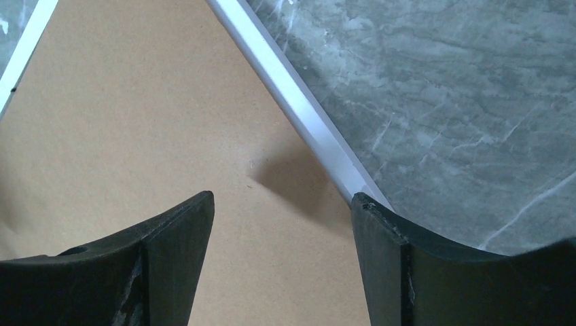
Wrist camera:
1. Next: the surface at 431,147 or the surface at 326,301, which is closer to the camera? Reply in plain English.
The surface at 431,147 and the surface at 326,301 differ in depth, and the closer of them is the surface at 431,147.
2. how far away is the surface at 136,263 from the camera in this shot
Use mm. Reply in plain English.
Looking through the camera, the surface at 136,263 is about 77 mm away.
3. From the camera's point of view, is the surface at 147,293 more than 40 mm away?
Yep
4. Can you tell how far the surface at 134,282 is from the camera in mm? Reply in plain English.
Relative to the camera, the surface at 134,282 sits at a depth of 76 mm.
5. what depth is the surface at 439,47 at
Use mm. Reply in plain English.
Looking through the camera, the surface at 439,47 is about 138 mm away.
